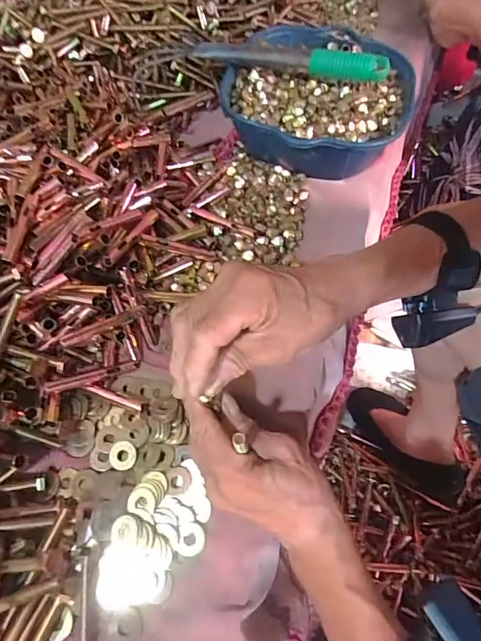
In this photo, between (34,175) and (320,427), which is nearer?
(34,175)

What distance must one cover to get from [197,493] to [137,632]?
10.6 cm

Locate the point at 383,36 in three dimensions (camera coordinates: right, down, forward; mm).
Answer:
(252, -502, 760)

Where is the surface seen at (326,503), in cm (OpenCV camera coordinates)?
(6.3, 13.3, 31.4)

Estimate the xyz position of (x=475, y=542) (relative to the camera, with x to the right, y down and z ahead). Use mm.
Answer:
(364, 345, 668)

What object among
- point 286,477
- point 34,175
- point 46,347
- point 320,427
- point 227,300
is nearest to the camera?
point 227,300

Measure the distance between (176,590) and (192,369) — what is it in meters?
0.191

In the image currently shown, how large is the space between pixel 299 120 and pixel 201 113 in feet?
0.642

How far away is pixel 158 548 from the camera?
1.126 ft

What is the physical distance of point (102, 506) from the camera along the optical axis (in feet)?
1.184

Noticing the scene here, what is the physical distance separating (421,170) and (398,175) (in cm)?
35.4

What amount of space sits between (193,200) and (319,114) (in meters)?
0.180

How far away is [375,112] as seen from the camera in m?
0.521

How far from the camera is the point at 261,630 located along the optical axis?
39.8cm

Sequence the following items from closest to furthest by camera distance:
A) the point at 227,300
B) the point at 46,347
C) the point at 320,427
the point at 227,300 → the point at 46,347 → the point at 320,427

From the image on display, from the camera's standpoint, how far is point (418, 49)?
776mm

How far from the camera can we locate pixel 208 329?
0.881 ft

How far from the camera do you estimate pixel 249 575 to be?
1.138 feet

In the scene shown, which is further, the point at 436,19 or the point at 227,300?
the point at 436,19

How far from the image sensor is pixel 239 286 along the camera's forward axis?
10.66 inches

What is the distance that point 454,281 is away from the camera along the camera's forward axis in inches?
13.62

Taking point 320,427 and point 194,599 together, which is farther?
point 320,427

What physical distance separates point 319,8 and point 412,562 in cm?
93.7
